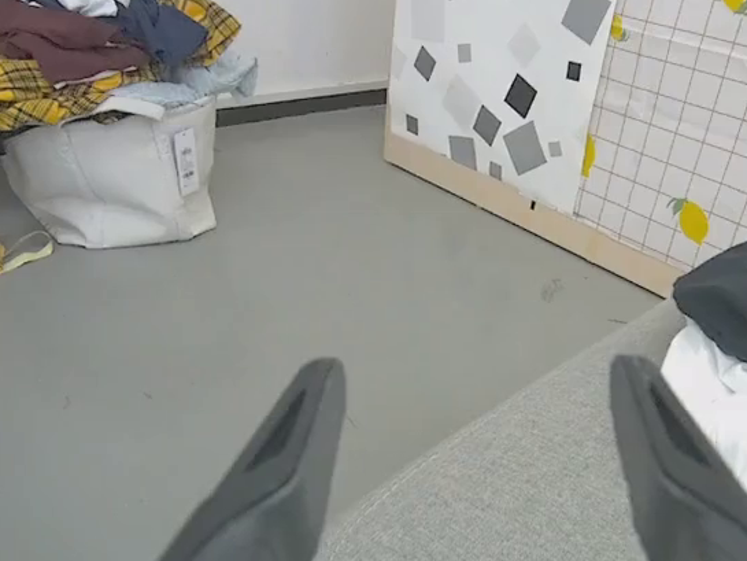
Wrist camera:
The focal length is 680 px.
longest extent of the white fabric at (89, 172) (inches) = 13.2
